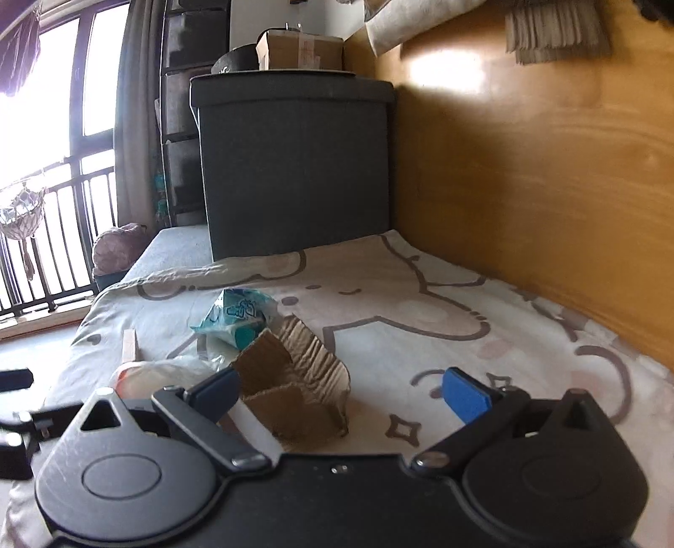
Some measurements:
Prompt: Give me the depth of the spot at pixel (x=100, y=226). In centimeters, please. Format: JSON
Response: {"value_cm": 148.2}

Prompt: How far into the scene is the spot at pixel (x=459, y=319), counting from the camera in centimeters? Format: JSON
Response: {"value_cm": 34.9}

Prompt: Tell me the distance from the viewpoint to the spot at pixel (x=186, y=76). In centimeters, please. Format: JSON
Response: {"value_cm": 89.4}

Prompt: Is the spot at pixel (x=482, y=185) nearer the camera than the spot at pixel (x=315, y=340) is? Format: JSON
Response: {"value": false}

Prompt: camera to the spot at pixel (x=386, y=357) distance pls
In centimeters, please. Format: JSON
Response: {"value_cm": 29.6}

